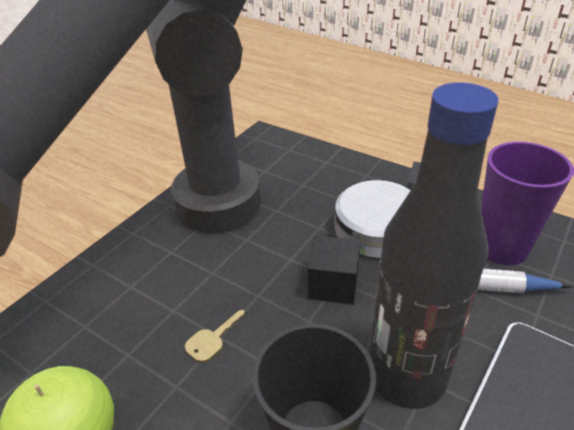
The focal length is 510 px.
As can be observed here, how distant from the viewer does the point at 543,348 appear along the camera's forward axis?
389mm

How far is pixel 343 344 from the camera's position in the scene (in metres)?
0.33

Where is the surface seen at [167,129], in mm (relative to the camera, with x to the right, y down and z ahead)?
(-587, -420, 2480)

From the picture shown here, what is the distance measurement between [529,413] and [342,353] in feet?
0.46

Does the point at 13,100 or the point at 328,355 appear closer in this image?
the point at 13,100

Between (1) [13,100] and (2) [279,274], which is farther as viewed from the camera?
(2) [279,274]

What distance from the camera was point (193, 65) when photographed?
0.41 m

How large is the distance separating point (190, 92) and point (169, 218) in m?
0.16

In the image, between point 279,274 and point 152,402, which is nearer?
point 152,402

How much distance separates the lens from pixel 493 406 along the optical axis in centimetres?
35.5

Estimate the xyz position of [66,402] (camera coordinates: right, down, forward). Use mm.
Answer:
(-136, 116, 312)

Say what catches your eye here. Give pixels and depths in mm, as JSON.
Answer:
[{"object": "marker", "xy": [516, 282], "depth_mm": 431}, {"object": "cup", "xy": [520, 202], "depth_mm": 412}, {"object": "block", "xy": [333, 270], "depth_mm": 416}, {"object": "bottle", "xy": [433, 253], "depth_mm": 271}]

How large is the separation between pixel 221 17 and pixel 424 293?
0.26m

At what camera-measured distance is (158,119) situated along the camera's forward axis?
8.394 ft

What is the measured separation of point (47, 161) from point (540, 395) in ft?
7.70

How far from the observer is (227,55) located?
41.0cm

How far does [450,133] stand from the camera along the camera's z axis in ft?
0.78

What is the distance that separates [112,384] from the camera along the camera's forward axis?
388 millimetres
